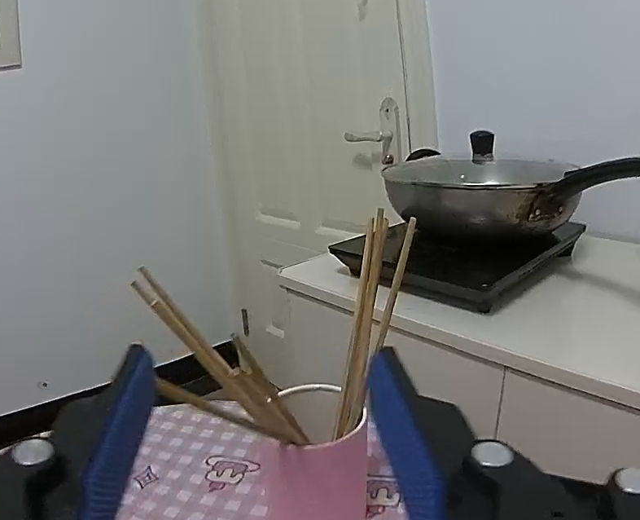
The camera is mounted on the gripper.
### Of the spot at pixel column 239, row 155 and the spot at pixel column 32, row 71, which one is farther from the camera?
The spot at pixel column 239, row 155

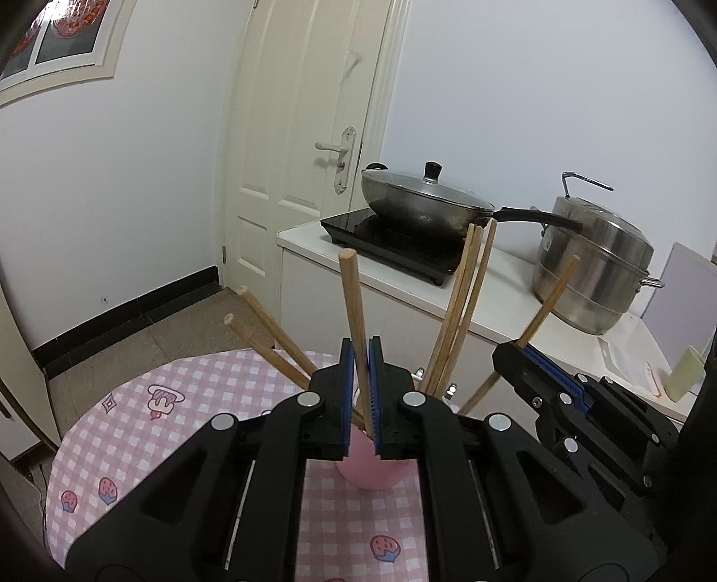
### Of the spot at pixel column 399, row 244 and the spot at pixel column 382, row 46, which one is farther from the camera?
The spot at pixel column 382, row 46

